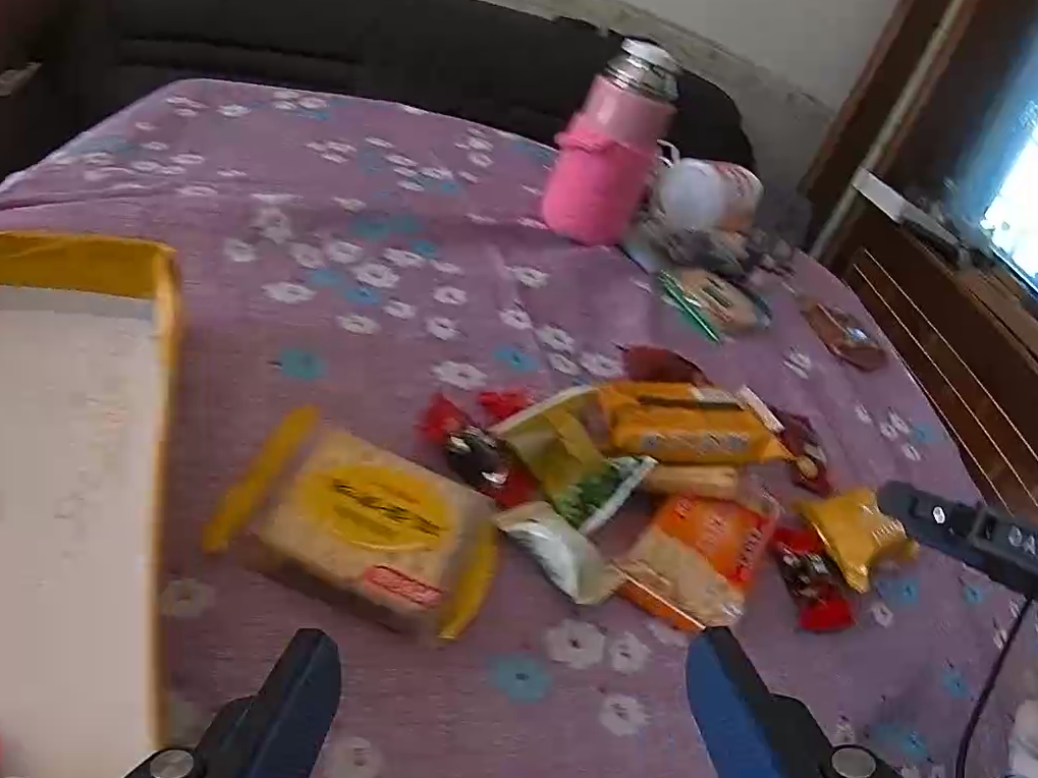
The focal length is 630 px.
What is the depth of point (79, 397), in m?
0.233
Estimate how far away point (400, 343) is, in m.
0.344
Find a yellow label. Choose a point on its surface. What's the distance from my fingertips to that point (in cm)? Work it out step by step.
Where the fingertips would meet: pixel (510, 637), depth ≈ 13.1 cm
Yellow label: pixel (376, 506), depth ≈ 23.7 cm
Ahead = object depth - fingertip depth = 23.7 - 13.1 = 10.6 cm
Right of the fingertips ≈ -5.2 cm
Down from the fingertips ≈ -2.2 cm
Distance = √(ahead² + right² + down²) = √(10.6² + (-5.2)² + (-2.2)²) = 12.0 cm
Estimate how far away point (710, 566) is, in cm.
28.0
